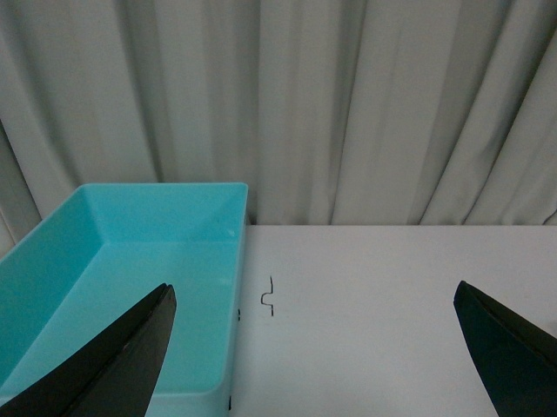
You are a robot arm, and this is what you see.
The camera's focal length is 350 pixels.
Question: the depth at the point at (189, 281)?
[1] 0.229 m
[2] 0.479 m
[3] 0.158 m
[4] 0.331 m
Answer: [2]

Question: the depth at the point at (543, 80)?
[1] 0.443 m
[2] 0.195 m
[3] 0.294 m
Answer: [1]

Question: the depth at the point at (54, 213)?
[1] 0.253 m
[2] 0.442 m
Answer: [2]

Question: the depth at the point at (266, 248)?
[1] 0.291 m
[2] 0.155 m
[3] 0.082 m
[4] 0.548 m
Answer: [4]

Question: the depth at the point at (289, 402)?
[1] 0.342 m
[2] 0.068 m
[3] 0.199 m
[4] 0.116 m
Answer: [1]

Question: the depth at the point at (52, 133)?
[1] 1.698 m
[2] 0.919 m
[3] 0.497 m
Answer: [3]

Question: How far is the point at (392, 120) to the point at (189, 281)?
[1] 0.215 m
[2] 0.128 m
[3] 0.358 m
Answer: [3]

